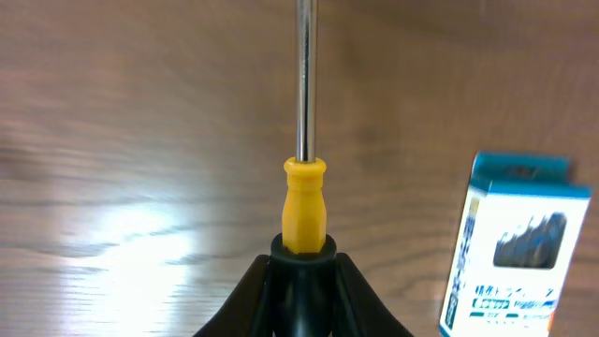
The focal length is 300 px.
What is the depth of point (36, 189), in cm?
19.8
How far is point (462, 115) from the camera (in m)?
0.21
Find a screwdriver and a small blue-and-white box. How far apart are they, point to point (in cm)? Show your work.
Screwdriver: pixel (304, 200), depth ~ 8.0 cm
Small blue-and-white box: pixel (510, 247), depth ~ 21.1 cm
Offset in the image plane ~ 15.5 cm
Depth offset = 21.1 - 8.0 = 13.1 cm
Distance = sqrt(offset in the image plane**2 + depth offset**2) = sqrt(15.5**2 + 13.1**2) = 20.3 cm
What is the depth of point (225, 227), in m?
0.21
